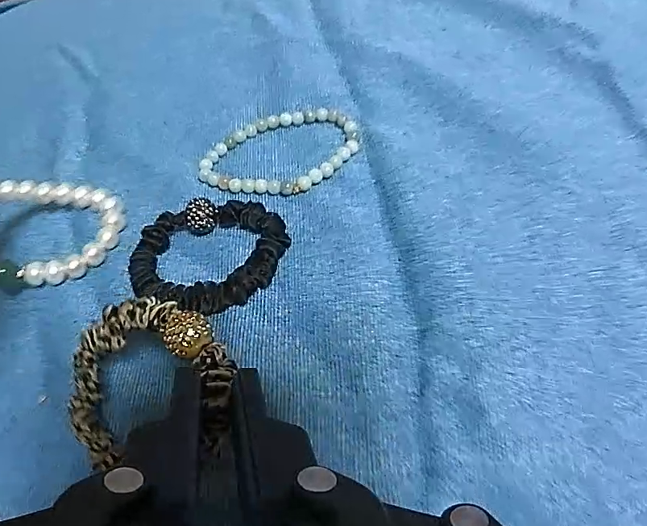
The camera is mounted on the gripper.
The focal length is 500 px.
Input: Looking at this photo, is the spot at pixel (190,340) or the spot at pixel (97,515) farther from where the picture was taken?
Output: The spot at pixel (190,340)
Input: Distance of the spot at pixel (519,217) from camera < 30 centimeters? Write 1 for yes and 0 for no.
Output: 1
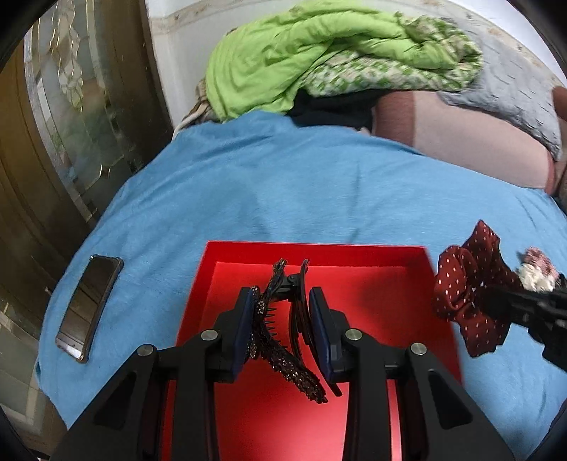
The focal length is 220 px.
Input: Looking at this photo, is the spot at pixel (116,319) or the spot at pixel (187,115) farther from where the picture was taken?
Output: The spot at pixel (187,115)
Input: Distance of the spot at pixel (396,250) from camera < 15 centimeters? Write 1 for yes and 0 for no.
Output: 0
